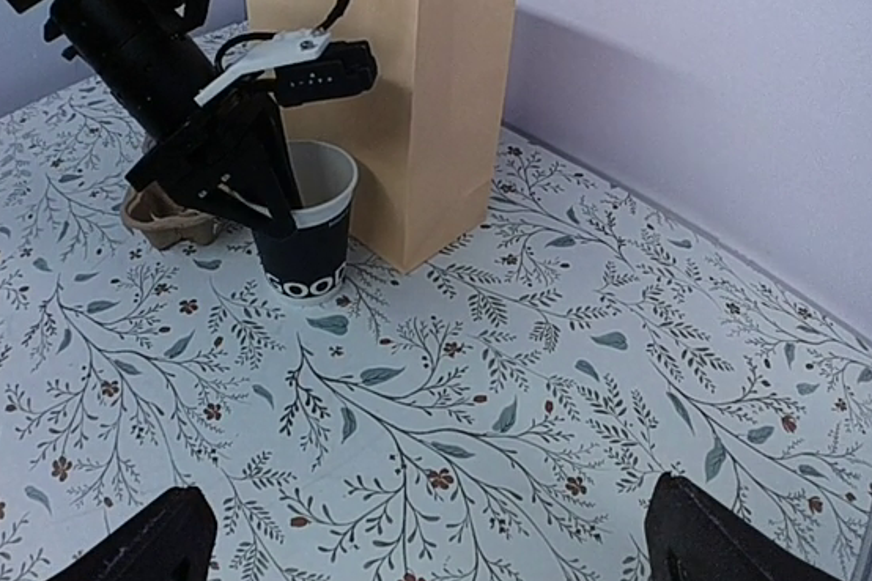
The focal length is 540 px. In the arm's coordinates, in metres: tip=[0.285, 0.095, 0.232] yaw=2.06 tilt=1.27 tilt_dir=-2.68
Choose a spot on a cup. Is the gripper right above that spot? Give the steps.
Cup: pixel (307, 263)
Going straight down, the gripper lands: below the image
Error right in the image ≈ -0.068 m
Error up in the image ≈ 0.241 m
Image right, in the arm's axes = (cos(yaw), sin(yaw)) = (cos(2.06), sin(2.06)) = (-0.470, 0.883)
Image up, in the arm's axes = (-sin(yaw), cos(yaw)) = (-0.883, -0.470)
Move = error right × image right + error up × image up = -0.068 × (-0.470, 0.883) + 0.241 × (-0.883, -0.470) = (-0.181, -0.173) m
Target = tip + move = (0.285, 0.095) + (-0.181, -0.173) = (0.104, -0.078) m
Distance to move = √((-0.181)² + (-0.173)²) = 0.250 m
Lined up (within 0.02 m)? 0.250 ≥ 0.02, so no
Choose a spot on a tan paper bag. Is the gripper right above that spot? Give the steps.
Tan paper bag: pixel (433, 5)
Going straight down, the gripper lands: below the image
Error right in the image ≈ 0.011 m
Error up in the image ≈ 0.295 m
Image right, in the arm's axes = (cos(yaw), sin(yaw)) = (cos(2.06), sin(2.06)) = (-0.470, 0.883)
Image up, in the arm's axes = (-sin(yaw), cos(yaw)) = (-0.883, -0.470)
Move = error right × image right + error up × image up = 0.011 × (-0.470, 0.883) + 0.295 × (-0.883, -0.470) = (-0.266, -0.129) m
Target = tip + move = (0.285, 0.095) + (-0.266, -0.129) = (0.019, -0.034) m
Distance to move = √((-0.266)² + (-0.129)²) = 0.296 m
Lined up (within 0.02 m)? 0.296 ≥ 0.02, so no
